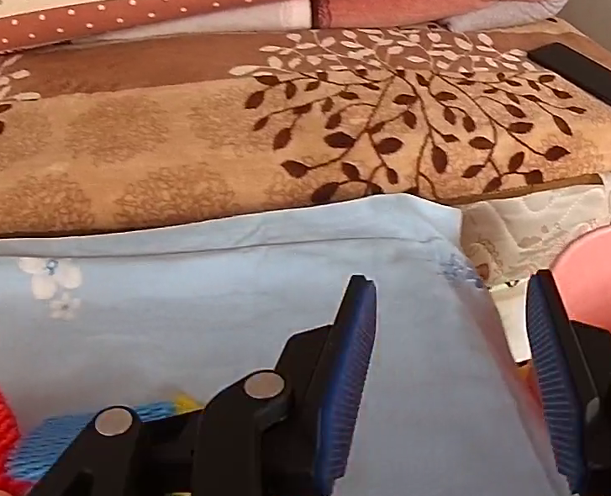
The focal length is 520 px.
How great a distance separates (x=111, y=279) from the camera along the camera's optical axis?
33.5cm

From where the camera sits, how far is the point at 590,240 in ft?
1.06

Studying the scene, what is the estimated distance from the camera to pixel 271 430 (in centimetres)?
8.2

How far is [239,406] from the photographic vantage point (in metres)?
0.08

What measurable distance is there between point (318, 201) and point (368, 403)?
195 mm

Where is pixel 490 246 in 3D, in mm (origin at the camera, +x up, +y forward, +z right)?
(-1, 526, 195)

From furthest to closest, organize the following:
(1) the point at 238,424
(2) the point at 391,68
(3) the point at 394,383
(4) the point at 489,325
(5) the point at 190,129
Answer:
(2) the point at 391,68 > (5) the point at 190,129 > (4) the point at 489,325 > (3) the point at 394,383 > (1) the point at 238,424

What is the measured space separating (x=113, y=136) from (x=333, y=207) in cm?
21.9

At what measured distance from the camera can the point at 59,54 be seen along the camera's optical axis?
547 millimetres

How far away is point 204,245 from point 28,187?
7.21 inches

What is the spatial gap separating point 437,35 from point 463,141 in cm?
24.4

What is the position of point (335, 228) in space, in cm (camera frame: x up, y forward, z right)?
(1.4, 37.3, 2.2)

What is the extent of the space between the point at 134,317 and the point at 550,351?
28.3 cm

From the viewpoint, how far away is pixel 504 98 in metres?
0.50

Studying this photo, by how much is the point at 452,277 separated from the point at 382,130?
172mm

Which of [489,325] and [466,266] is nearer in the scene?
[489,325]

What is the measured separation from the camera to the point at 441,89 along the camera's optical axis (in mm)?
509

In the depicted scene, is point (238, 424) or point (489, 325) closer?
point (238, 424)

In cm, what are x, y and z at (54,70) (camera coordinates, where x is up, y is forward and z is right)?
(18.0, 51.9, -29.9)

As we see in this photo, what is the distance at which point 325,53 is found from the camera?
55.3 cm

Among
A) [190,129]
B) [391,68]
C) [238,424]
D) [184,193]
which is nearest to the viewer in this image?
[238,424]

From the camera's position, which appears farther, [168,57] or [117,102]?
[168,57]

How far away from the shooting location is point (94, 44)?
559mm
